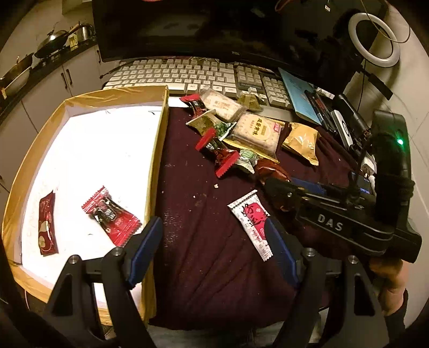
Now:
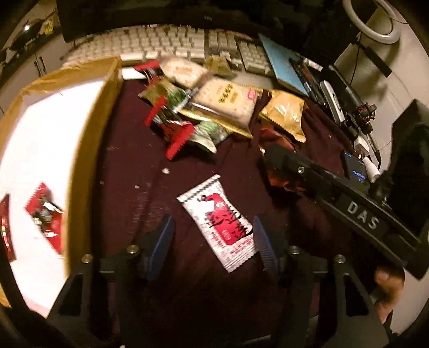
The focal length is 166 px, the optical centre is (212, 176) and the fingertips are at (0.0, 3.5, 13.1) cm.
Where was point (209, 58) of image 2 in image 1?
[241, 94]
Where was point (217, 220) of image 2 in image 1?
[256, 221]
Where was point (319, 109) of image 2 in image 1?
[330, 136]
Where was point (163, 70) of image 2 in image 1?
[204, 103]
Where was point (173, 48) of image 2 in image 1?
[209, 82]
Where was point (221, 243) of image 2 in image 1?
[259, 238]
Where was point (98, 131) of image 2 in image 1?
[160, 151]
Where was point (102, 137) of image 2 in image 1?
[161, 156]
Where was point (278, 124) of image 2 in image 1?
[297, 152]
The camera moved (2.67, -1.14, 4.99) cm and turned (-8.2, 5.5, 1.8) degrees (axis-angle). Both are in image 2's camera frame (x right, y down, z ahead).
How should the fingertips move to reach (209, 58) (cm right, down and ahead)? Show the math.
Match in image 1: (241, 94)
Lens distortion: too large to triangulate
Depth by eye ≈ 18.8 cm
Right of the camera ≈ -0.6 cm
Down from the camera ≈ -16.5 cm
Offset = (right, down, depth) - fingertips = (-0.6, -16.5, 18.8) - (0.0, 3.5, 13.1) = (-0.6, -20.0, 5.7) cm
If I closed now, would that point be between the fingertips? no
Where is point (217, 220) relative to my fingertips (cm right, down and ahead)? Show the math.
Match in image 1: (256, 221)
Lens distortion: small
Corrected for the turn = (256, 221) rotated by (8.2, -5.5, -1.8) degrees = (239, 195)
Disparity in y = 195 - 220 = -25 px
Pixels from centre = 195 - 176 = 19 px
Depth = (focal length · move down - pixels from centre · move ahead) / disparity = (166 · (-1.14) - 19 · 4.99) / (-25) = (-189.24 - 94.81) / (-25) = -284.05 / (-25) = 11.4 cm
Right of the camera = (x - centre x) · depth / focal length = (217 - 212) · 11.4 / 166 = 0.3 cm
Down from the camera = (y - centre y) · depth / focal length = (220 - 176) · 11.4 / 166 = 3.0 cm
Offset = (right, down, depth) - fingertips = (0.3, 3.0, 11.4) - (0.0, 3.5, 13.1) = (0.3, -0.5, -1.7) cm
If I closed now, would that point be between the fingertips? yes
